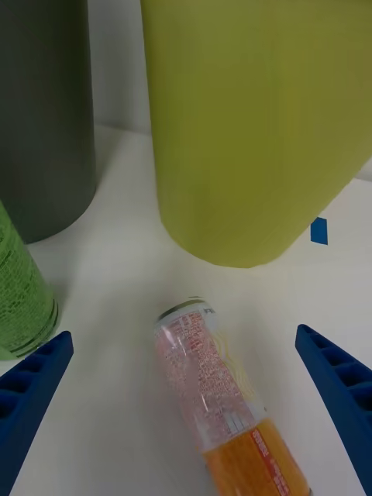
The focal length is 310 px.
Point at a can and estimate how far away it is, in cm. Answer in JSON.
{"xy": [221, 387], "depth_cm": 18.4}
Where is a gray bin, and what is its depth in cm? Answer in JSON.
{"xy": [43, 117], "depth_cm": 19.9}
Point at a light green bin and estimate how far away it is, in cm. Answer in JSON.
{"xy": [256, 125], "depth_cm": 16.0}
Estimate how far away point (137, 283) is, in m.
0.276
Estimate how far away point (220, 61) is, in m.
0.140
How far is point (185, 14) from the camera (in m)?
0.135
